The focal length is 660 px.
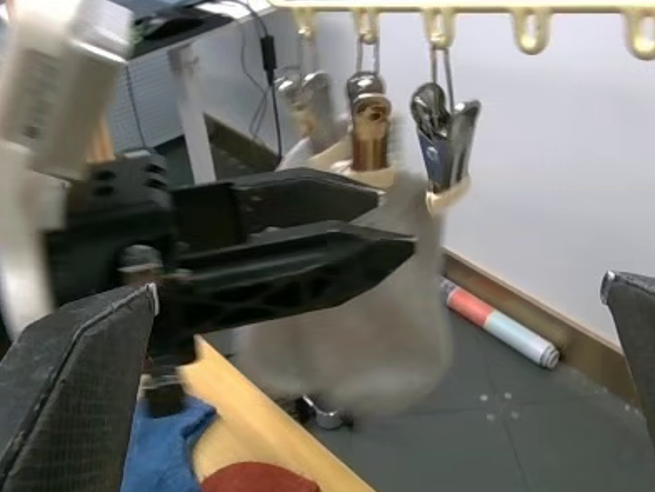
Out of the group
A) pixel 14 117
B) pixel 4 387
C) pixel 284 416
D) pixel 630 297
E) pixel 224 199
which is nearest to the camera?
pixel 4 387

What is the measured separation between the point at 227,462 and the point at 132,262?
23.3cm

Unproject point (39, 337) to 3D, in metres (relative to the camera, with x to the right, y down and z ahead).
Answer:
(-0.035, 0.011, 0.079)

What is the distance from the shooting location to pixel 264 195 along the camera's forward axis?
0.669 feet

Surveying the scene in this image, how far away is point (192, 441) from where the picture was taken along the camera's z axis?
38.0cm

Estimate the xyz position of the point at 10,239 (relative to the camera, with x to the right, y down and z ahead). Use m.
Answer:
(-0.076, -0.002, 0.154)

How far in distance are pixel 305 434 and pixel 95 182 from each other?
243 mm

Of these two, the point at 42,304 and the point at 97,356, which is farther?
the point at 42,304

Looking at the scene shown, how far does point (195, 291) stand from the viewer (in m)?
0.17

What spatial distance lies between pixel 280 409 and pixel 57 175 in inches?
10.71

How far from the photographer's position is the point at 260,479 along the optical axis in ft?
1.16

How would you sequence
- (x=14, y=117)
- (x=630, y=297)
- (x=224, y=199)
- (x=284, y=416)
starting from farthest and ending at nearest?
(x=284, y=416) > (x=224, y=199) > (x=14, y=117) > (x=630, y=297)

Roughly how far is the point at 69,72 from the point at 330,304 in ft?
0.28

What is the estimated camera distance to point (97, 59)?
14.2 cm

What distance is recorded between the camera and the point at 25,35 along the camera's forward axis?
0.440 feet

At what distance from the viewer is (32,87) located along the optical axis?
139mm

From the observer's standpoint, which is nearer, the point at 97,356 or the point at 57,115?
the point at 97,356

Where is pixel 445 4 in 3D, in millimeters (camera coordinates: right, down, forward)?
(37, -75, 200)

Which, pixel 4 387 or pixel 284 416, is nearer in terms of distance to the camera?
pixel 4 387

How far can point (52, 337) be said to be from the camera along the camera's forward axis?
3.07 inches

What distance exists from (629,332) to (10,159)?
0.13 metres

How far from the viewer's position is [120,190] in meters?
0.17

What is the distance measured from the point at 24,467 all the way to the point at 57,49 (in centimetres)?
10.2
